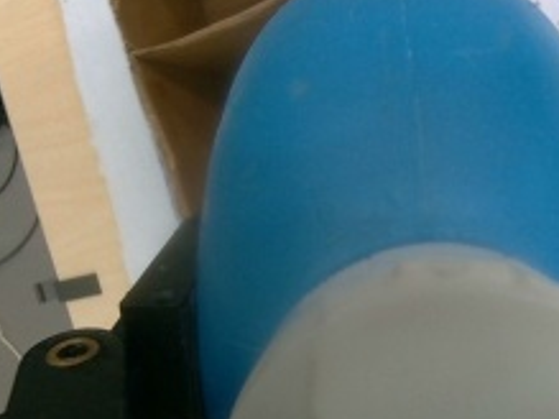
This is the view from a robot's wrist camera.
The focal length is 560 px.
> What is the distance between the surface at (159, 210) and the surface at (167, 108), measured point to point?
18.6 cm
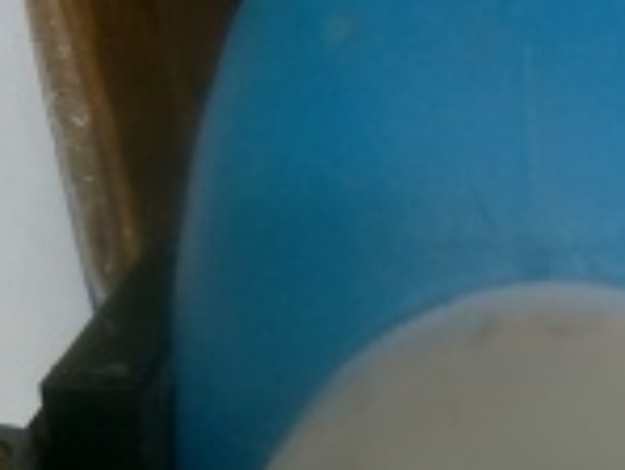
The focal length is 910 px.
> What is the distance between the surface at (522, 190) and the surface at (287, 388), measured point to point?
2.6 cm
